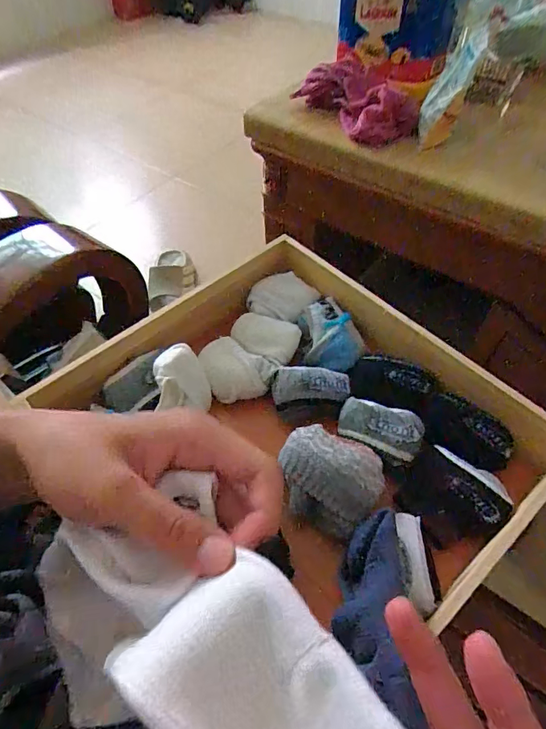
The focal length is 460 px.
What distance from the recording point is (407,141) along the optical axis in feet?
2.577

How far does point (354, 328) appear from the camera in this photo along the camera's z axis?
1.749 ft

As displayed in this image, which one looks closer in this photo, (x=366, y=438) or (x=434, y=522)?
(x=434, y=522)

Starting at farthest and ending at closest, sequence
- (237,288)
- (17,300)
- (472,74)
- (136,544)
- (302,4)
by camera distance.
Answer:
(17,300)
(472,74)
(302,4)
(237,288)
(136,544)

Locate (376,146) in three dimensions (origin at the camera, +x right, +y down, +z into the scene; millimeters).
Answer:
(179, -376, 792)

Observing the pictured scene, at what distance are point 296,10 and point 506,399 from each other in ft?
1.852

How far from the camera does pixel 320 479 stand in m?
0.417

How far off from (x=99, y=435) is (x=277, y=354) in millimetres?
319

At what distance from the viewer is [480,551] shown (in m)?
0.389

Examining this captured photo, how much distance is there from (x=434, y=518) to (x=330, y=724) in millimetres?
293

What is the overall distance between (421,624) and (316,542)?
21.0 cm

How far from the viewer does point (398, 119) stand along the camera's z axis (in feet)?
2.557

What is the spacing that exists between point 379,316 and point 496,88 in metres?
0.628

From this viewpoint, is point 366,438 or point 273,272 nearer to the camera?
point 366,438

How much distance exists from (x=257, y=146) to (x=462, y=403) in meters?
0.618

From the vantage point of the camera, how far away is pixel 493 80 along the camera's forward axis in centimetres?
84.3

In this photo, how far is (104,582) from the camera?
212 mm

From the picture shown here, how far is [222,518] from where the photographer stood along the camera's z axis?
0.230 m

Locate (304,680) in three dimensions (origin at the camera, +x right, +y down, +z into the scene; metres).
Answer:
(0.011, 0.114, 0.166)

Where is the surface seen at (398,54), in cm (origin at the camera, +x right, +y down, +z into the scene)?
(22.8, -56.4, 83.3)

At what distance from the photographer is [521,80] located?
88.8 centimetres

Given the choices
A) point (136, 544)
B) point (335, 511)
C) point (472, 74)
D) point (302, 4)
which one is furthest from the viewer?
point (472, 74)

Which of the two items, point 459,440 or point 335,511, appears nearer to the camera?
point 335,511
